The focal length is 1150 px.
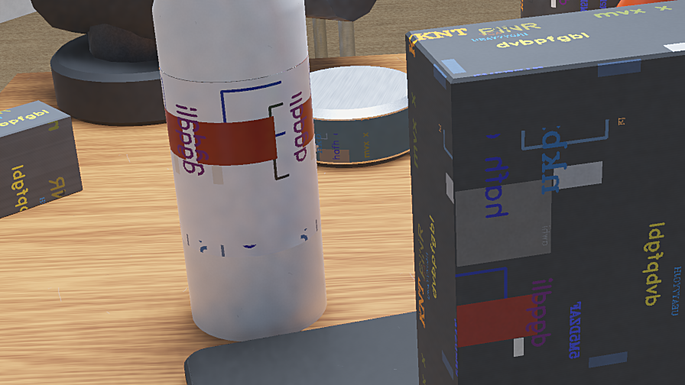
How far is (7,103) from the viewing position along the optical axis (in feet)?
2.592

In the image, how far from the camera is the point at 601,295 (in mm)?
267

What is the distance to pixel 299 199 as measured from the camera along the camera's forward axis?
0.470 meters

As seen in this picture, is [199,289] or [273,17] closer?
[273,17]

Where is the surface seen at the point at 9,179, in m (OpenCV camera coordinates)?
(-0.176, -0.007, 0.612)

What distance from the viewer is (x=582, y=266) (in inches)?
10.34

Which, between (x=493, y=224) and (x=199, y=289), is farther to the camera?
(x=199, y=289)

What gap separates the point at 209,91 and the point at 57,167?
0.710ft

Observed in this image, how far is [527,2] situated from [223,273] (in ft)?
1.142

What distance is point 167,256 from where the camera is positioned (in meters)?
0.563

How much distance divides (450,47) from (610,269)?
2.46 inches

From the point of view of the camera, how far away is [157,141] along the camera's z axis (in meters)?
0.706

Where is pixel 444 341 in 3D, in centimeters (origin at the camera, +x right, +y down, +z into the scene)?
(2.4, 3.6, 27.6)

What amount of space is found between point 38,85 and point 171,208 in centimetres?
25.9

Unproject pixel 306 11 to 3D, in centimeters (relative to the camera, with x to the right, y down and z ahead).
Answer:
(-2.3, -11.3, 72.2)

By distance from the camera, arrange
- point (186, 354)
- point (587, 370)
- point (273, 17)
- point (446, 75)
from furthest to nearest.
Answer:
point (186, 354) → point (273, 17) → point (587, 370) → point (446, 75)

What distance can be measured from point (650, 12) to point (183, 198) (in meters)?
0.246

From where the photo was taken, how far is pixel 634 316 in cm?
27.1

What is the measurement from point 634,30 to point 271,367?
0.772 ft

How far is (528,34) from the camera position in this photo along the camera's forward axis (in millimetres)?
264

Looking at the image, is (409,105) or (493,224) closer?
(493,224)

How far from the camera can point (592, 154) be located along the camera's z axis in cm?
25.2

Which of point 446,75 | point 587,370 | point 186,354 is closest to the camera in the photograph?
point 446,75
